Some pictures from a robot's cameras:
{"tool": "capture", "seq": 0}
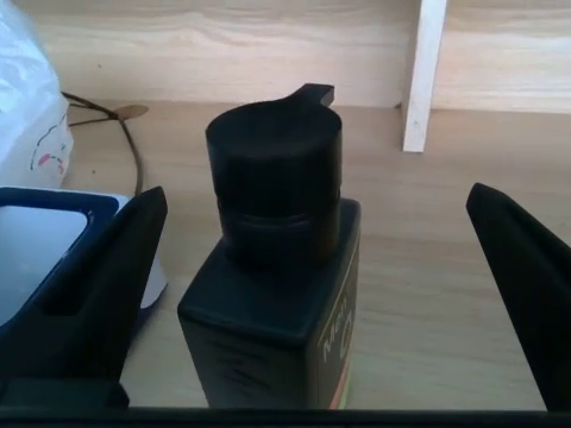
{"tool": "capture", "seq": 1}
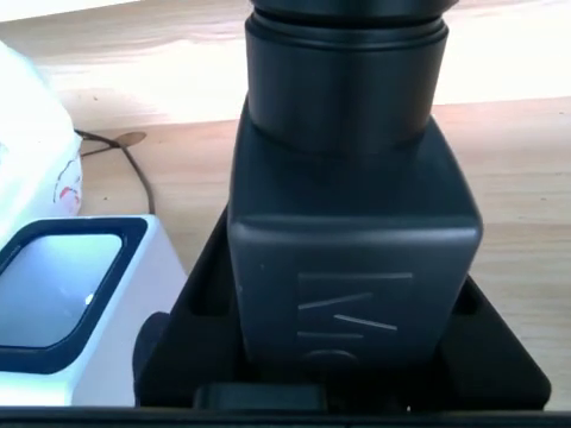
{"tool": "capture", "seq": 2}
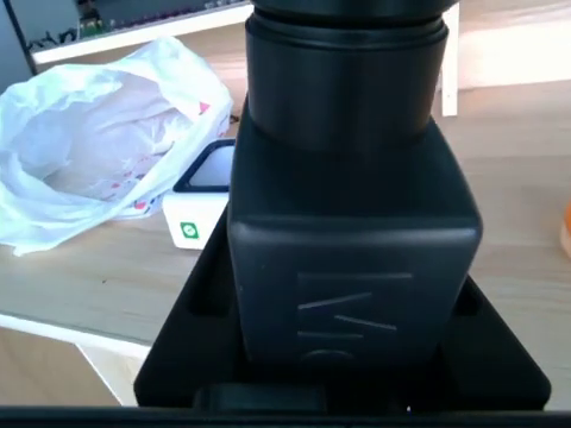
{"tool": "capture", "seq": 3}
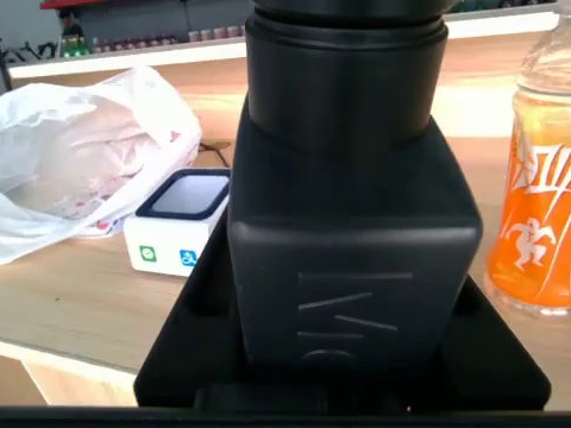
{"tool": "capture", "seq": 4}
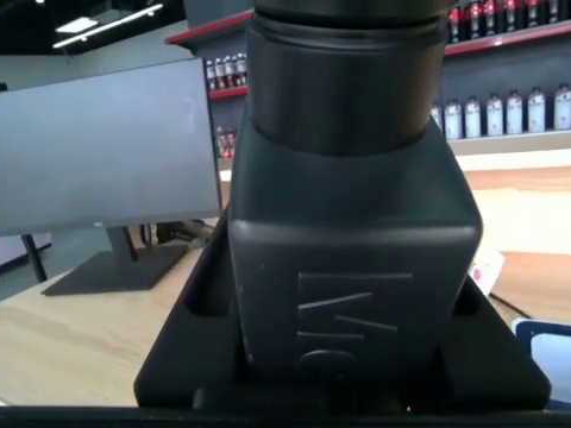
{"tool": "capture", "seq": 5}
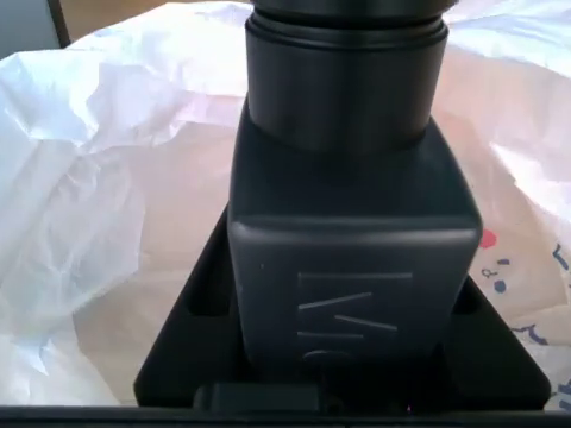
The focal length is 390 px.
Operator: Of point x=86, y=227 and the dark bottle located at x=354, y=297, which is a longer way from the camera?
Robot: Point x=86, y=227 lies farther out.
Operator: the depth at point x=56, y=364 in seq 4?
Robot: Approximately 51.6 cm.
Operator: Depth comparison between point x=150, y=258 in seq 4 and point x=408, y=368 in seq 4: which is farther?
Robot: Point x=150, y=258 in seq 4 is more distant.
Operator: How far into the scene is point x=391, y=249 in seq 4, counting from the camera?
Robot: Roughly 5.5 cm.
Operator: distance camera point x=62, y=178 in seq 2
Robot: The depth is 59.2 cm.
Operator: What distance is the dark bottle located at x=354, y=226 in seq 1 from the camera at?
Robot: The dark bottle located at x=354, y=226 in seq 1 sits about 5.5 cm away.
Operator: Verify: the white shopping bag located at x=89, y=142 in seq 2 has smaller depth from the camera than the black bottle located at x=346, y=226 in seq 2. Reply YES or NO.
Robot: NO
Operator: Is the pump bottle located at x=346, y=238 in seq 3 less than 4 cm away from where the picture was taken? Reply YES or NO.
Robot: NO
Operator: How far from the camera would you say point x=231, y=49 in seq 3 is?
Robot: About 55.1 cm.
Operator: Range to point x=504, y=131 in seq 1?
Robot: Maybe 35.8 cm.
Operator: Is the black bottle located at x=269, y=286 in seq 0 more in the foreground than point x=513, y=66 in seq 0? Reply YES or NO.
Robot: YES
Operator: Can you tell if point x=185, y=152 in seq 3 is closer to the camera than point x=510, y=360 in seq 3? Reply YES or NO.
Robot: NO
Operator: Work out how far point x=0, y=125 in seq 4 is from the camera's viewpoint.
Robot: It's 74.7 cm away.
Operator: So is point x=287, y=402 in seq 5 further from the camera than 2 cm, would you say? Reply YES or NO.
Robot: YES
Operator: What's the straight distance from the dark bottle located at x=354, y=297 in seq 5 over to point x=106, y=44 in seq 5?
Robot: About 13.9 cm, straight-line.
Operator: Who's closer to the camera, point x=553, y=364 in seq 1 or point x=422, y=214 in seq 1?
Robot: Pretty sure it's point x=422, y=214 in seq 1.
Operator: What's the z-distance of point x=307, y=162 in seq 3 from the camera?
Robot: I'd estimate 6.4 cm.
